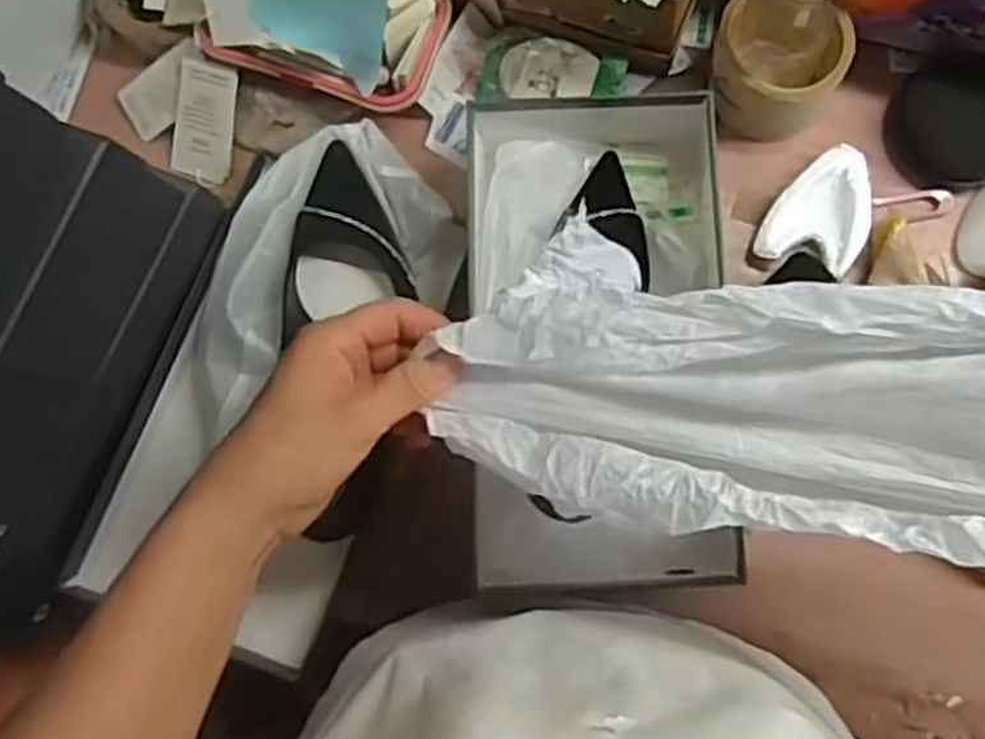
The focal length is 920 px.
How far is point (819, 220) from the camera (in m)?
0.631
